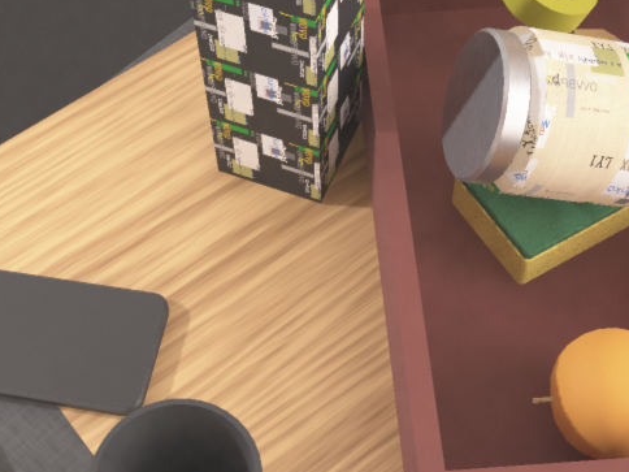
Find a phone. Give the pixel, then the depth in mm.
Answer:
(24, 337), 612 mm

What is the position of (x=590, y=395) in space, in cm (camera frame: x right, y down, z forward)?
(13.4, 7.8, 52.6)

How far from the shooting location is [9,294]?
0.628 metres

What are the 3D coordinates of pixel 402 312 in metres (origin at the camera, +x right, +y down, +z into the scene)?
(0.044, 0.038, 0.540)

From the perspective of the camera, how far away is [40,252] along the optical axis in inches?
25.69

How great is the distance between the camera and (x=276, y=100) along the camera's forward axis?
0.600 m

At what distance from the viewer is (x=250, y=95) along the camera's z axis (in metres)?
0.605

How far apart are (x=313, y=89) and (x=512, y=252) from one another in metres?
0.148

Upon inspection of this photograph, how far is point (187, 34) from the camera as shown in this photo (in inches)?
29.47

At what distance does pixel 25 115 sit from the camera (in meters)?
1.582

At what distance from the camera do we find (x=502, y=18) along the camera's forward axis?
29.29 inches

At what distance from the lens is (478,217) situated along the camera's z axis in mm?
635
